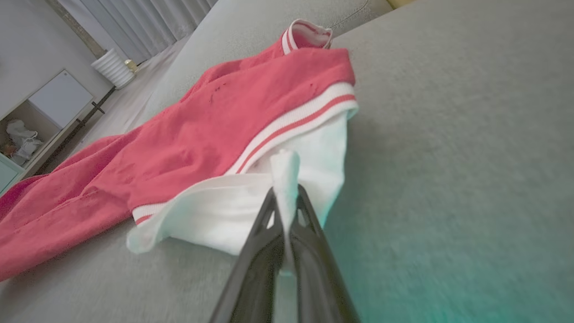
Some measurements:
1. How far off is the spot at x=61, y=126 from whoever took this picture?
Around 219.3cm
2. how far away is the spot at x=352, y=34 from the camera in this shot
Around 27.6cm
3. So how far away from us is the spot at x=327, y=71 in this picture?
Around 15.5cm
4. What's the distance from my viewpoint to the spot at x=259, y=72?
Around 18.9cm
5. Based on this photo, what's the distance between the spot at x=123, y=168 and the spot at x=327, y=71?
Around 18.7cm
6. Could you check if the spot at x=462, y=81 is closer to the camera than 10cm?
No
